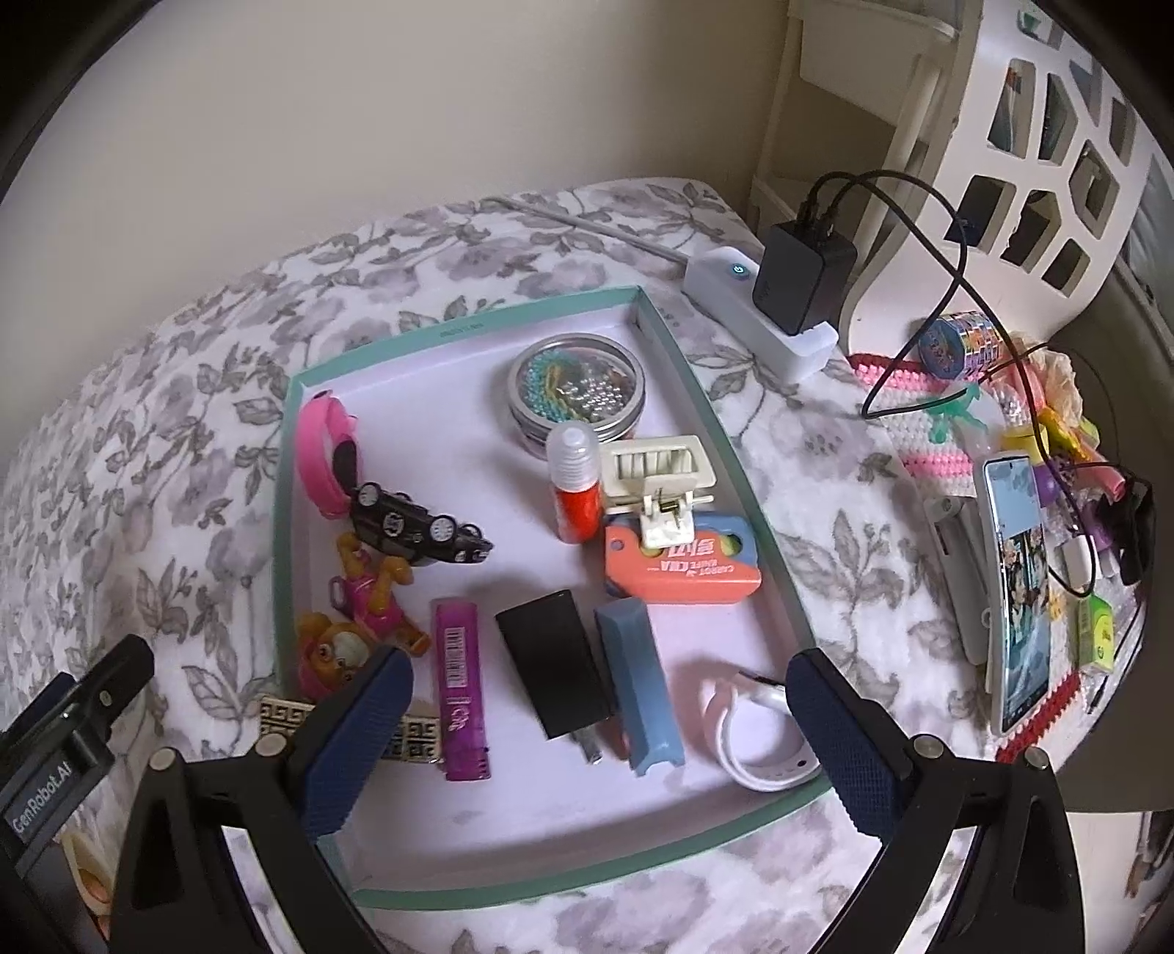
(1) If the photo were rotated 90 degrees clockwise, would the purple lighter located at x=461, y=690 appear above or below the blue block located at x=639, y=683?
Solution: above
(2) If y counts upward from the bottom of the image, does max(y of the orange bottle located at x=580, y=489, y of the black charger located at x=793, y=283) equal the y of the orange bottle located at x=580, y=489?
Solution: no
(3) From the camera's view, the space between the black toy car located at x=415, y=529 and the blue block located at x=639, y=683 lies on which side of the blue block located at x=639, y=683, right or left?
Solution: left
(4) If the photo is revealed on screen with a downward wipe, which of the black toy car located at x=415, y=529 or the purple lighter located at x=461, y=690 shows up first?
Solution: the black toy car
